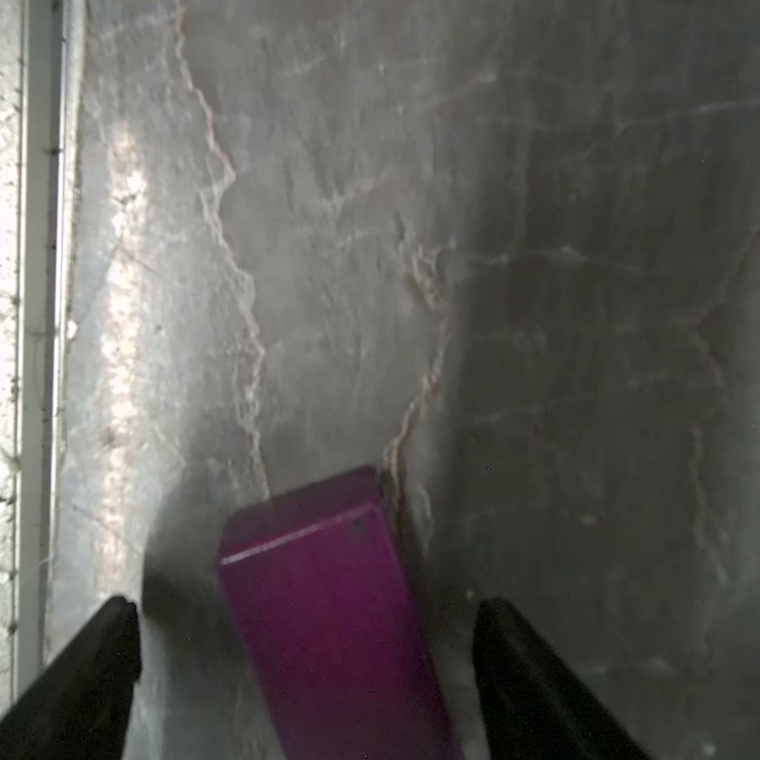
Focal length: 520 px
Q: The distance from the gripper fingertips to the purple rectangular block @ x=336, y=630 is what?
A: Approximately 0.4 in.
